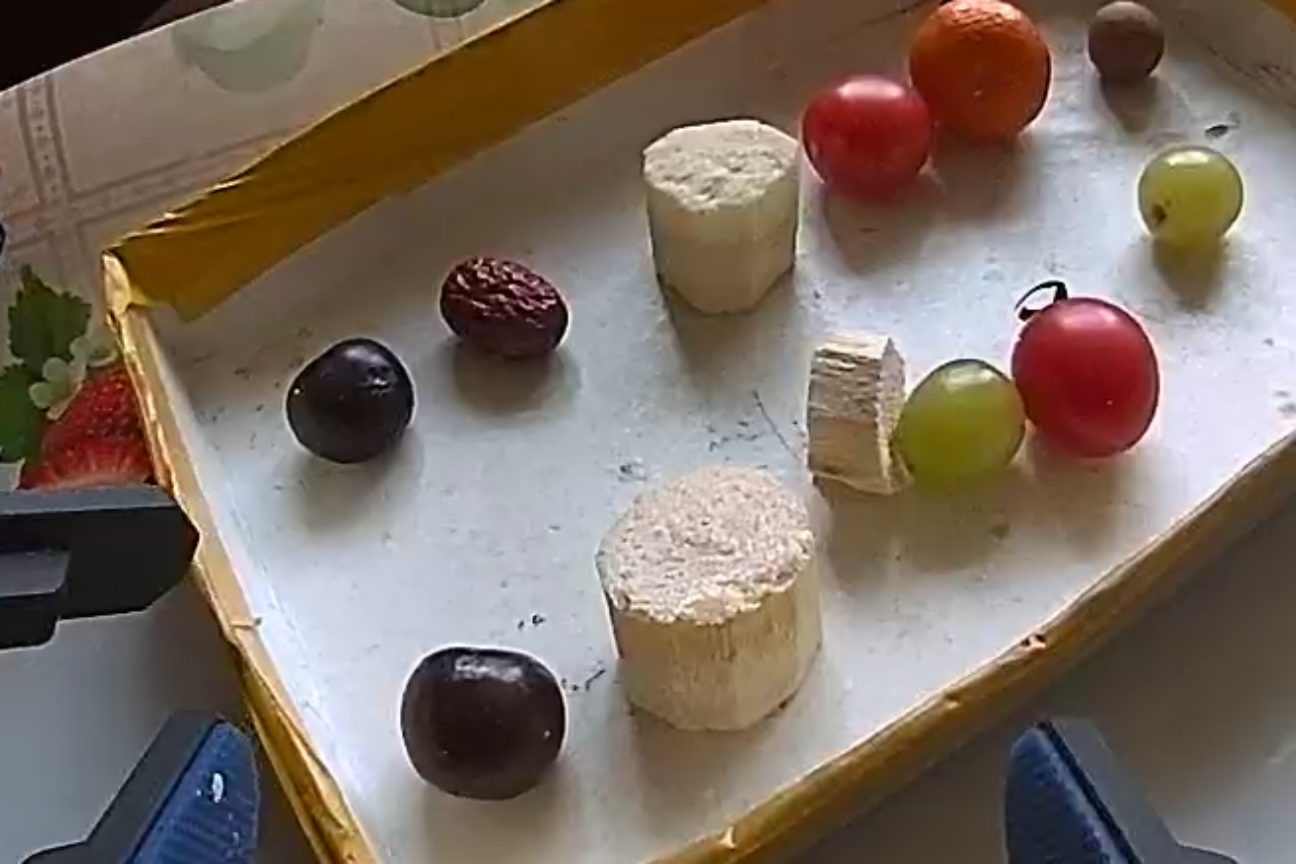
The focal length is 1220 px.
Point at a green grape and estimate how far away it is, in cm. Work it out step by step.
Pixel: (959, 425)
Edge pixels: (959, 360), (959, 484)
Size in the image = 484 − 360 = 124 px
Actual size ≈ 2.4 cm
Depth = focal length × actual size ÷ size in the image = 1220 × 2.4 ÷ 124 = 23.6 cm
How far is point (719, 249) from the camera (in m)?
0.261
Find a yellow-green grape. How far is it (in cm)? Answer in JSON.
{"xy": [1188, 194], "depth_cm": 25.3}
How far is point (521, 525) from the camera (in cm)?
24.8
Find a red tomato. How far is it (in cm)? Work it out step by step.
Pixel: (861, 131)
Edge pixels: (801, 130), (931, 142)
Size in the image = √((931 − 801)² + (142 − 130)²) = 131 px
Actual size ≈ 3.1 cm
Depth = focal length × actual size ÷ size in the image = 1220 × 3.1 ÷ 131 = 28.9 cm
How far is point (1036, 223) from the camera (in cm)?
28.0
